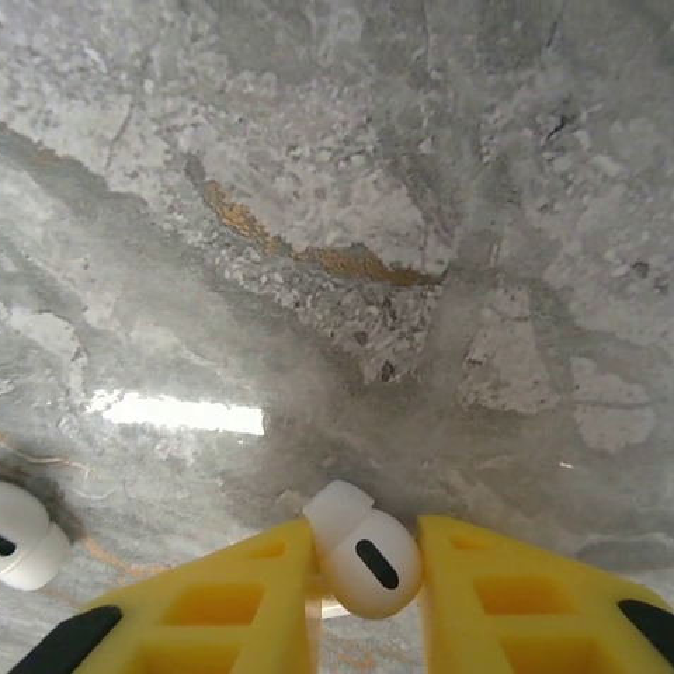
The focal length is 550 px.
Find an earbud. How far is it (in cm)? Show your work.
Pixel: (364, 551)
Edge pixels: (309, 502), (409, 602)
Apparent size = √((409 − 309)² + (602 − 502)²) = 141 px
Actual size ≈ 2.2 cm
Depth = focal length × actual size / apparent size = 550 × 2.2 / 141 = 8.6 cm
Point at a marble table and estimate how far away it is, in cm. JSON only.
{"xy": [501, 209], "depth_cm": 7.5}
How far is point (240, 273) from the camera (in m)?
0.08
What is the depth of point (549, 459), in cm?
8.7
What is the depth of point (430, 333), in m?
0.08
